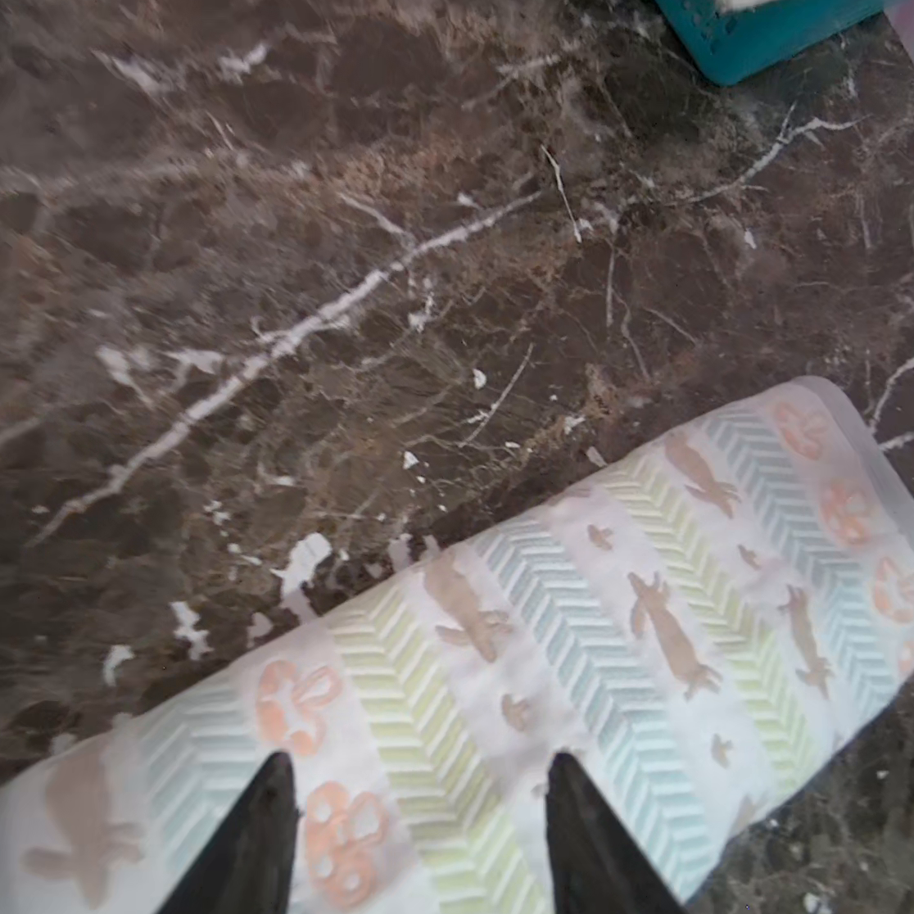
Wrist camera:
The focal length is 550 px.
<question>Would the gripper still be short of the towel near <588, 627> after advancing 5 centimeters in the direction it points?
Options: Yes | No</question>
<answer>Yes</answer>
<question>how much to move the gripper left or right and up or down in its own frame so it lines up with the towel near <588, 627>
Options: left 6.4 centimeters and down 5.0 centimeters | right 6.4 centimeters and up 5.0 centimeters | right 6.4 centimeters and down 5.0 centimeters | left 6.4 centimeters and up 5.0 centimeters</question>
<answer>right 6.4 centimeters and down 5.0 centimeters</answer>
